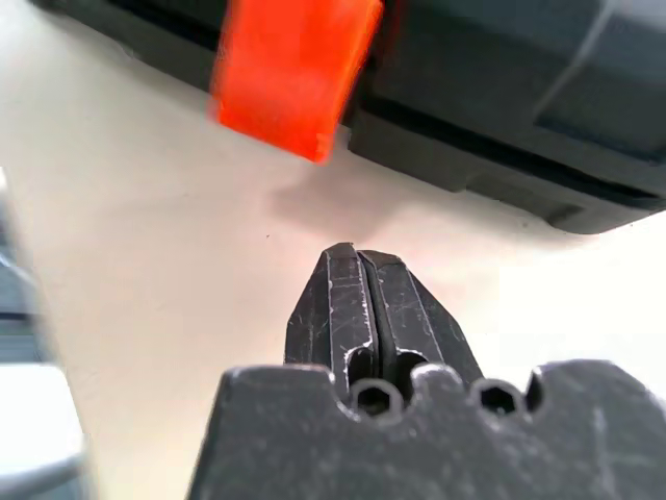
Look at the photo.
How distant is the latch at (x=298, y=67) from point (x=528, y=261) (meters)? Around 0.105 m.
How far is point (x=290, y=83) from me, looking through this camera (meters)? Around 0.080 m.
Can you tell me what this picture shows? A scuffed black gripper points across a pale surface toward a black plastic object with a bright orange-red latch-like piece, with a blurry white and grey-blue area at the left edge.
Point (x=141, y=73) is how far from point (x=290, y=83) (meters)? Around 0.083 m.
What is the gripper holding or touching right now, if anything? Nothing that can be seen.
